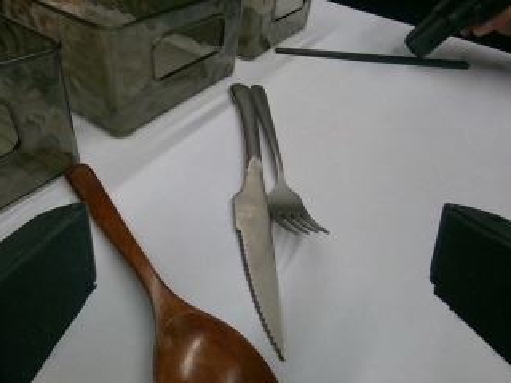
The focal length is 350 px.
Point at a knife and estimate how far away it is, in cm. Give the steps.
Position in the image: (251, 211)
Endpoints: (237, 224), (270, 220)
Size in pixels = sqrt((270 - 237)**2 + (224 - 220)**2) = 33 px
True size ~ 2.0 cm
Distance = focal length * true size / size in pixels = 350 * 2.0 / 33 = 21.2 cm
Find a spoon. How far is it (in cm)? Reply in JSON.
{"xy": [205, 353], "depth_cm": 13.6}
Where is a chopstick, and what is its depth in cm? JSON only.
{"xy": [436, 63], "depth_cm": 41.0}
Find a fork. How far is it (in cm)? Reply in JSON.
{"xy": [289, 211], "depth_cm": 21.2}
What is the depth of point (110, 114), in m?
0.234
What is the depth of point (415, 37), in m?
0.395
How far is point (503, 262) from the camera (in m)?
0.067
